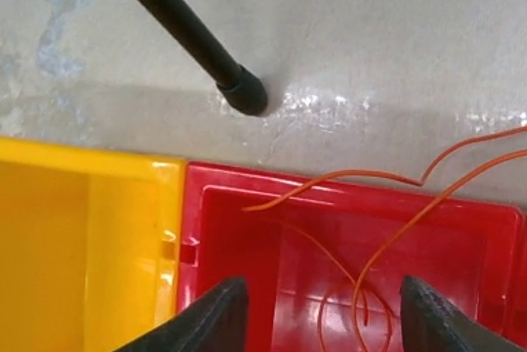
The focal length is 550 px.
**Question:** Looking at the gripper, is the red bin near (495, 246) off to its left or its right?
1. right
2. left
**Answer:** 1. right

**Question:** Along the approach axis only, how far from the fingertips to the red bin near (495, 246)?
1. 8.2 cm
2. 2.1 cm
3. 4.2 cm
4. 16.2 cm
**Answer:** 2. 2.1 cm

